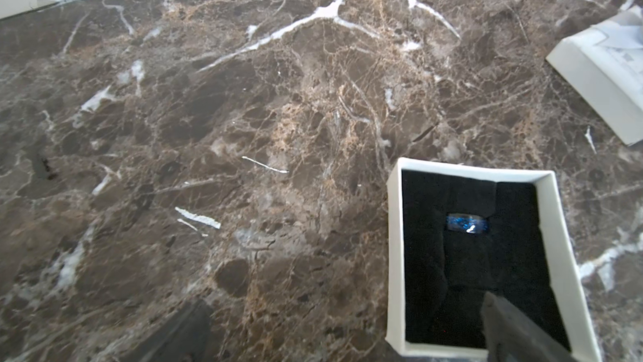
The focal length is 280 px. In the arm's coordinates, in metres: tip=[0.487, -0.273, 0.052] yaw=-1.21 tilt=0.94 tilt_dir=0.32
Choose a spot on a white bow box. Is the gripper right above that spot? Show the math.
White bow box: at (610, 74)
Going straight down, the gripper lands at: (341, 310)
Gap right in the picture ≈ 0.167 m
Gap up in the picture ≈ 0.121 m
Picture right, in the arm's axes = (cos(yaw), sin(yaw)) = (cos(-1.21), sin(-1.21)) = (0.353, -0.936)
Picture up, in the arm's axes = (-sin(yaw), cos(yaw)) = (0.936, 0.353)
Move = gap right · picture right + gap up · picture up = 0.167 · (0.353, -0.936) + 0.121 · (0.936, 0.353) = (0.172, -0.114) m
Goal = tip + move = (0.487, -0.273) + (0.172, -0.114) = (0.659, -0.387) m
Distance to move = √(0.172² + (-0.114)²) = 0.206 m
Lined up (within 0.02 m)? 0.206 ≥ 0.02, so no
